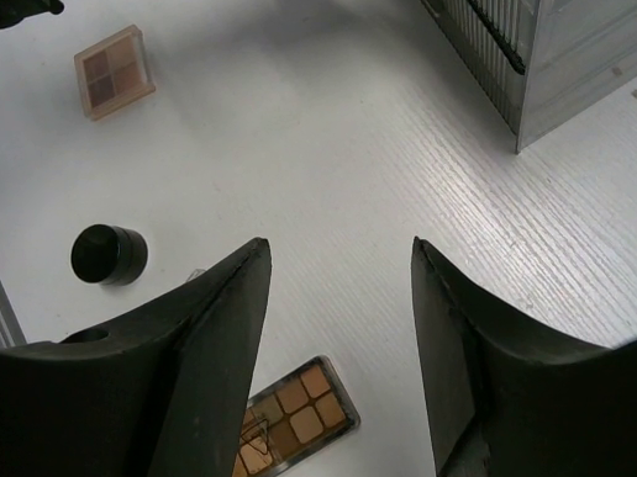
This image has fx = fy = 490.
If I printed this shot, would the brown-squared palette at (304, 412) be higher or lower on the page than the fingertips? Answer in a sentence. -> The brown-squared palette at (304, 412) is lower in the shot.
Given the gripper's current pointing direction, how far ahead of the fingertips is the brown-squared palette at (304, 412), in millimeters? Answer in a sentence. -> The brown-squared palette at (304, 412) lies ahead of the gripper tips, along the gripper axis, by 10 mm.
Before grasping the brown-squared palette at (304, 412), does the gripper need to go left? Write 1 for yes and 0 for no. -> 1
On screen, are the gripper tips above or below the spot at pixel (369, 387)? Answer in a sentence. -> In the image, the gripper tips are above the spot at pixel (369, 387).
